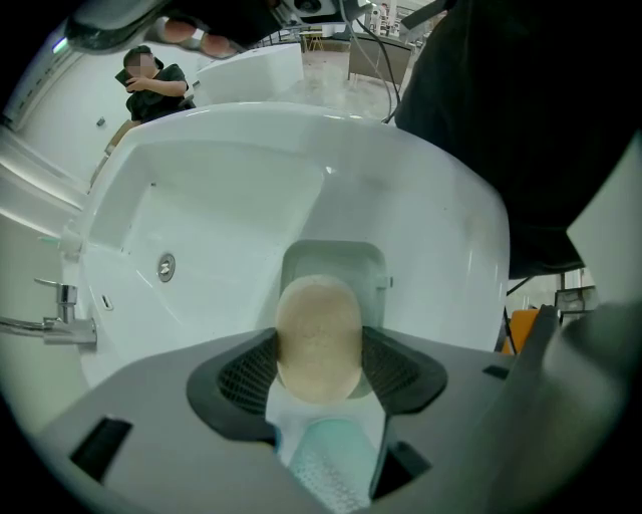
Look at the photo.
How far does the soap dish at (x=336, y=260) lie from the point of view of this shot? Report lengths in inches.
Answer: 4.5 inches.
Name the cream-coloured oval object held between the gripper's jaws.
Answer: A bar of soap
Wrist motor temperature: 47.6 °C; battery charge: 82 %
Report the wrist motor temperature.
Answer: 47.6 °C
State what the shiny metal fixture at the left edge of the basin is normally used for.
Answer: It is used to turn running water on and off.
Pixel (x=346, y=124): more than 10 inches from the lens or not? True or false?
Answer: False
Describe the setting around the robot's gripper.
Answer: It is over a white washbasin in a bright indoor room, with a person in the background.
